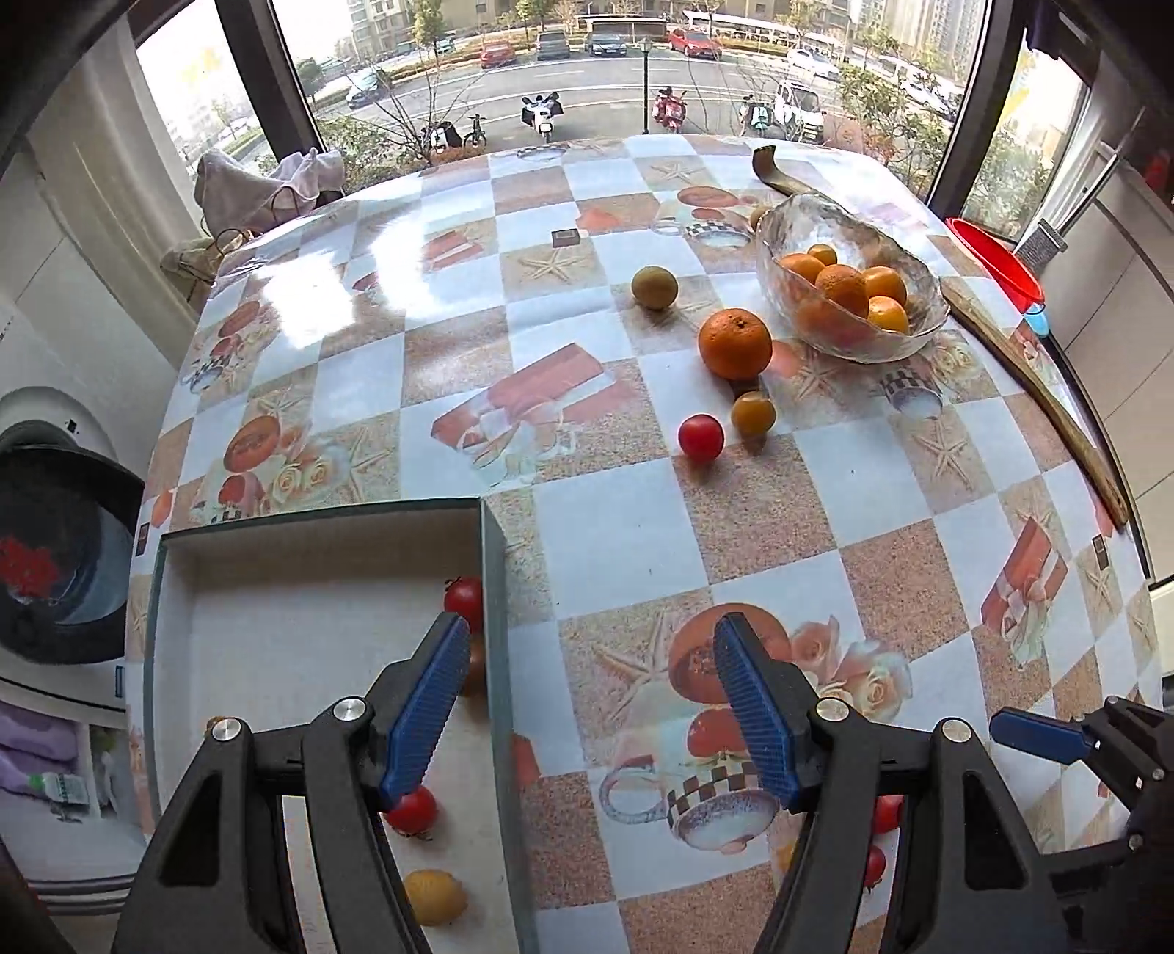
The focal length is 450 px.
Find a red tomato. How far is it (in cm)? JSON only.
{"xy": [701, 437], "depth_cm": 19.8}
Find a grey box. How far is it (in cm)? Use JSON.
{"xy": [497, 661], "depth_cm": 15.7}
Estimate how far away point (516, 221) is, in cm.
30.2
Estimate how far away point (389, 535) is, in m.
0.186
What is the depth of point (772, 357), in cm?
21.3
